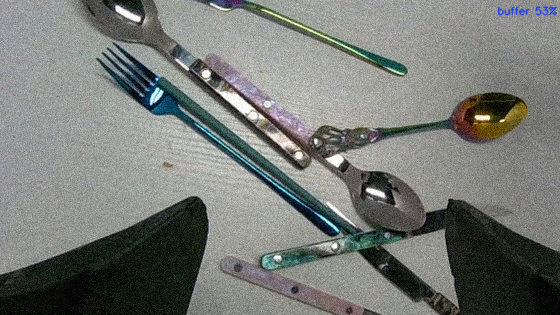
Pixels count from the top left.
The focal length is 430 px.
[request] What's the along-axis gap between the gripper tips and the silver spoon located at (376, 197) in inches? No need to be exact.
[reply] 4
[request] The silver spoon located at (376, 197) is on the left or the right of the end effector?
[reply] right
